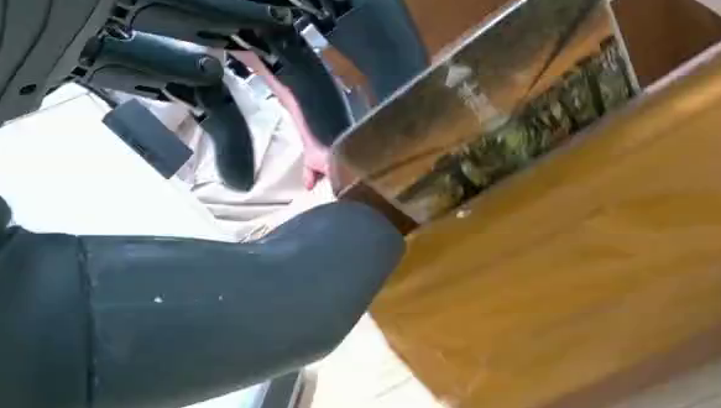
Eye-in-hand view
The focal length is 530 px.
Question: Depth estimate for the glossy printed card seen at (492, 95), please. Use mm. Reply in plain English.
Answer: The distance between the lens and the glossy printed card seen at (492, 95) is 107 millimeters.

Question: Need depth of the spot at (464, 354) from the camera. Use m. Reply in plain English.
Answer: The depth of the spot at (464, 354) is 0.142 meters.

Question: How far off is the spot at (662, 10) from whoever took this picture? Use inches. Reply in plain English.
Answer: The estimated depth of the spot at (662, 10) from the camera is 5.0 inches.

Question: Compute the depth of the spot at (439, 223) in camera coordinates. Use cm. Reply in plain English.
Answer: The spot at (439, 223) lies at roughly 12.4 centimeters from the camera.

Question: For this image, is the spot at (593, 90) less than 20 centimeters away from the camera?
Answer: yes

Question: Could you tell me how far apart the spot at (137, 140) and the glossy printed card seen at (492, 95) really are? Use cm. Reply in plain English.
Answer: The distance of the spot at (137, 140) from the glossy printed card seen at (492, 95) is about 36.7 centimeters.

